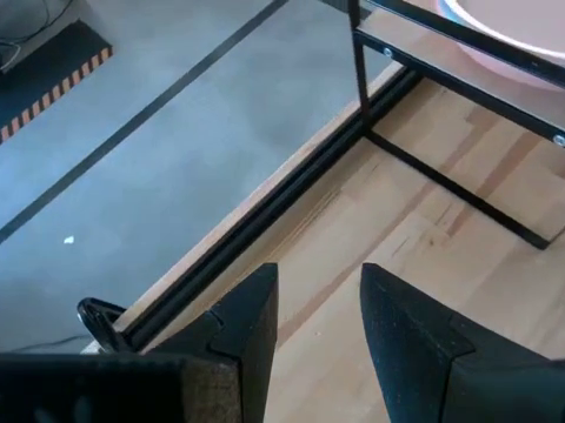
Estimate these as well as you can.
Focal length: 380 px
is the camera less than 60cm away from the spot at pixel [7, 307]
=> no
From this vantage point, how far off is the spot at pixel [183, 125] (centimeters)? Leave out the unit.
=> 172.3
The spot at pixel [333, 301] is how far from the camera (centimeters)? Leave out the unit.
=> 34.9
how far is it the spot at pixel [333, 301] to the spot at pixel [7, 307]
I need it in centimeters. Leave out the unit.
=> 164.7
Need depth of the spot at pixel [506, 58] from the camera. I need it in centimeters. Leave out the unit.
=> 20.6
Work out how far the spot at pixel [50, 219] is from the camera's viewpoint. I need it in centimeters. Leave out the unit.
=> 166.0
